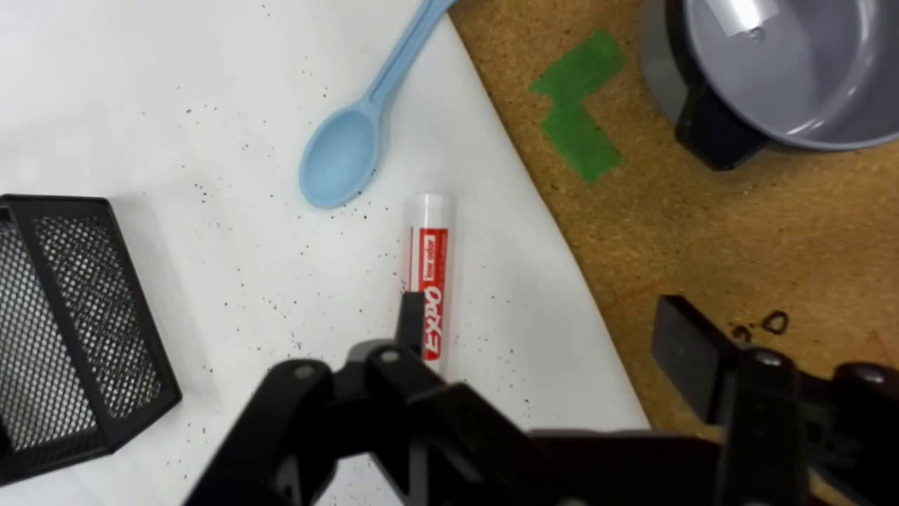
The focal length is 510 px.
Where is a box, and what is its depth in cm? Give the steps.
Position in the image: (99, 303)
Opposite edges: (90, 197), (90, 459)
Size in pixels = 459 − 197 = 262 px
Physical size ≈ 11.7 cm
Distance from the camera = focal length × physical size / size in pixels = 510 × 11.7 / 262 = 22.8 cm
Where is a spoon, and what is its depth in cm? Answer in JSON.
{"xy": [355, 130], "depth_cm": 24.8}
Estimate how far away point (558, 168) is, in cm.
25.6
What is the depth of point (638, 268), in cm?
26.1
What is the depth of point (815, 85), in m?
0.248
